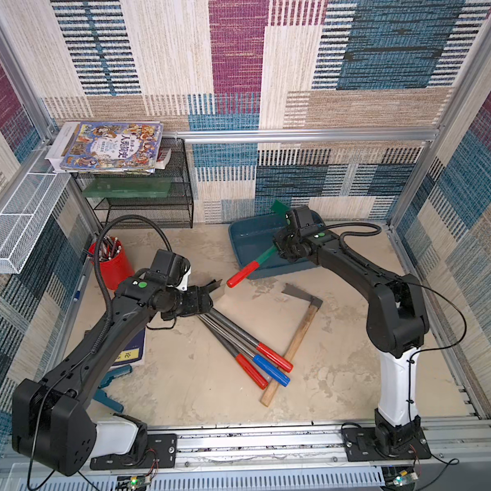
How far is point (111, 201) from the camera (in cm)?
116.6
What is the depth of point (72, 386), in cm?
42.0
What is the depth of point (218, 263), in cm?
112.6
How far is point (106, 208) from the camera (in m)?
1.189
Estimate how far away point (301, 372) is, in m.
0.871
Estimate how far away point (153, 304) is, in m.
0.563
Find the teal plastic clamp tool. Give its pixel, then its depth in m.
(102, 397), 0.819 m
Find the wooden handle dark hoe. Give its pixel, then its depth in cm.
(315, 303), 98.2 cm
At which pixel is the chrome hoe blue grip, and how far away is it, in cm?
(271, 370), 82.1 cm
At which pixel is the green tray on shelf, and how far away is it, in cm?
(98, 187), 101.0 cm
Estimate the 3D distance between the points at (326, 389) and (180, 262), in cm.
53.9
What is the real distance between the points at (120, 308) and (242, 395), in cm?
47.6
